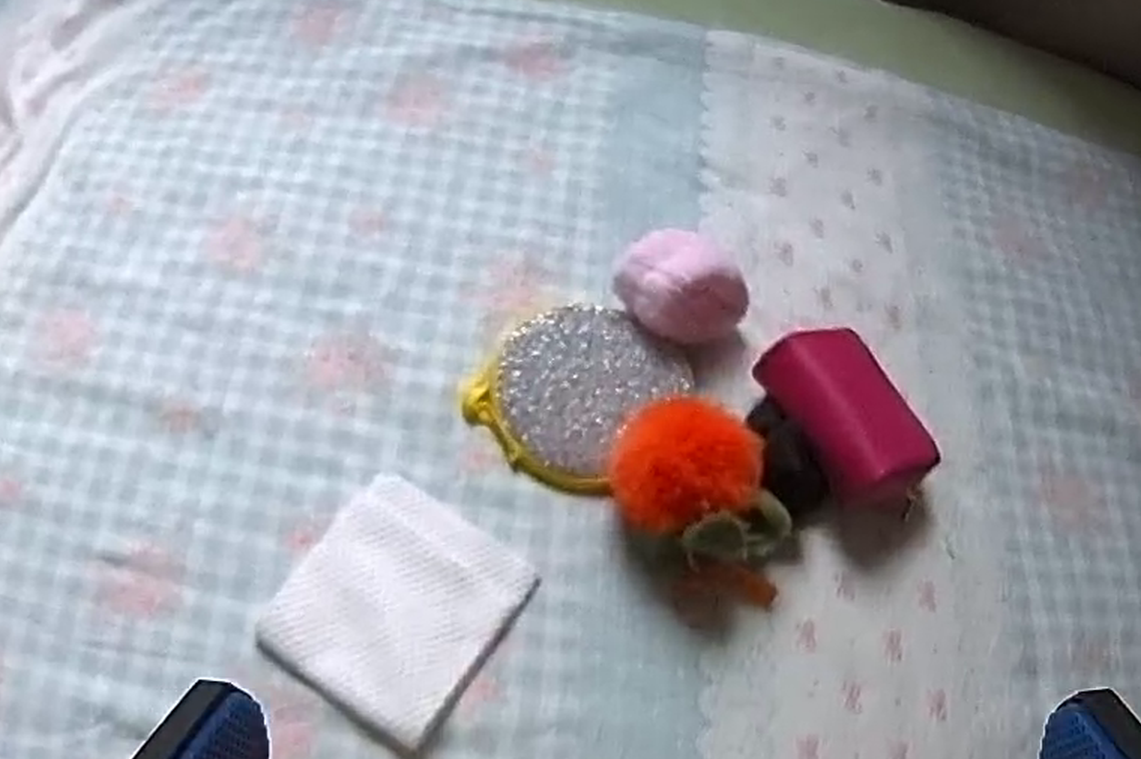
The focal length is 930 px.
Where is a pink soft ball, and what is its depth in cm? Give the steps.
Location: (682, 282)
Edge pixels: (635, 242), (732, 339)
Size in the image = √((732 − 635)² + (339 − 242)²) = 137 px
True size ≈ 7.7 cm
Depth = focal length × true size / size in the image = 930 × 7.7 / 137 = 52.3 cm
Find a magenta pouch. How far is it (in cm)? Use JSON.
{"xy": [847, 410], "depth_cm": 47.4}
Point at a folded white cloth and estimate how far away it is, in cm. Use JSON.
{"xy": [400, 632], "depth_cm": 41.6}
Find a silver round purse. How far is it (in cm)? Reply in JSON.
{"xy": [577, 395], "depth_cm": 48.1}
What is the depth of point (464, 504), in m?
0.459
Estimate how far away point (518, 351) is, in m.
0.486
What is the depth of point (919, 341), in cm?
56.7
